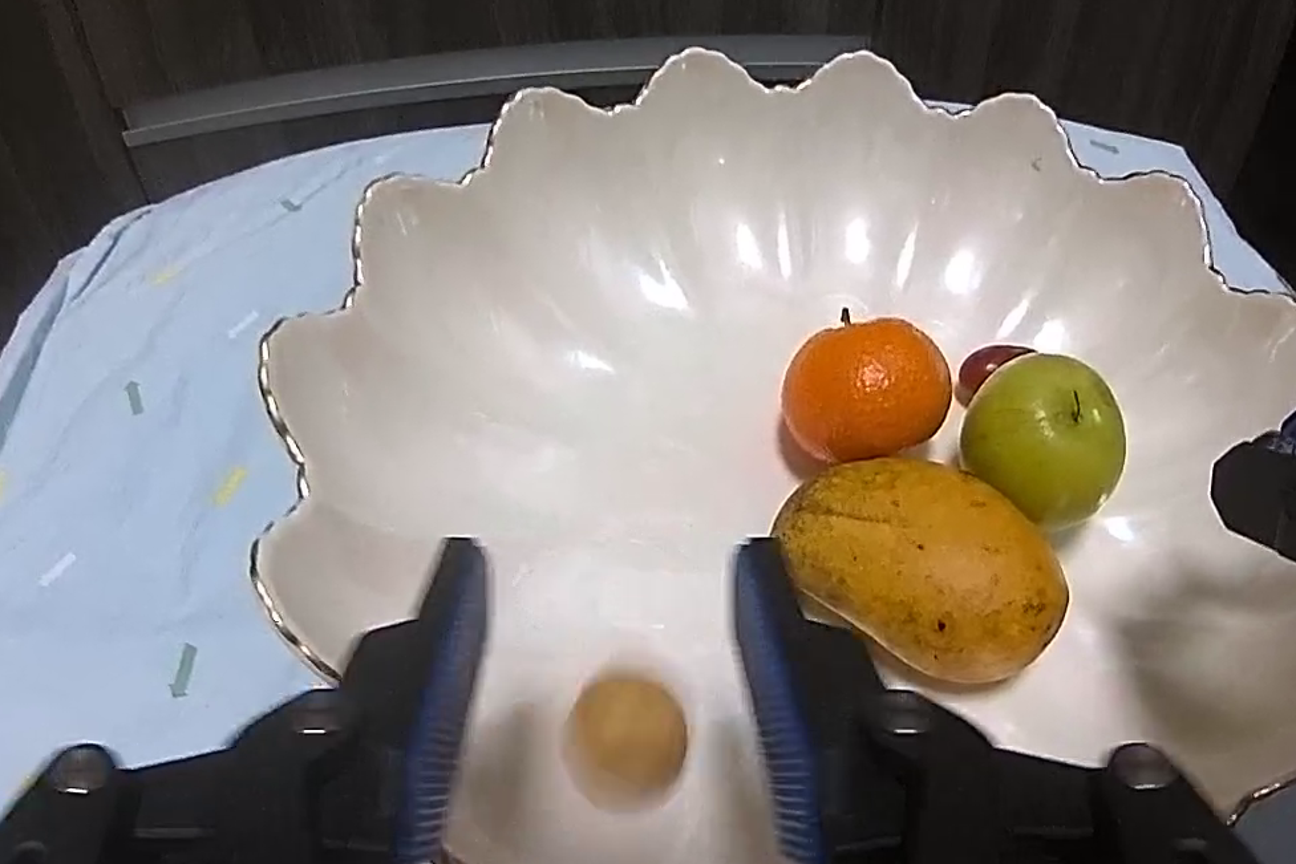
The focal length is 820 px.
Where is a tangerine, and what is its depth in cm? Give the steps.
Position in the image: (866, 388)
Opposite edges: (866, 320), (866, 458)
Span in pixels = 458 - 320 = 138 px
Real span ≈ 3.6 cm
Distance = focal length · real span / span in pixels = 820 · 3.6 / 138 = 21.4 cm
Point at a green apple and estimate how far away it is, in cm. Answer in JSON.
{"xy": [1043, 435], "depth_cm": 18.4}
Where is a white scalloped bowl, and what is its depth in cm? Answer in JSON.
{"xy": [555, 352], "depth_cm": 25.2}
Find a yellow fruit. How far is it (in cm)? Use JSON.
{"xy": [910, 550], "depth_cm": 17.4}
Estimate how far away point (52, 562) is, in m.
0.206
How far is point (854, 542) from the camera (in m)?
0.181
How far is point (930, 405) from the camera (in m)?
0.201
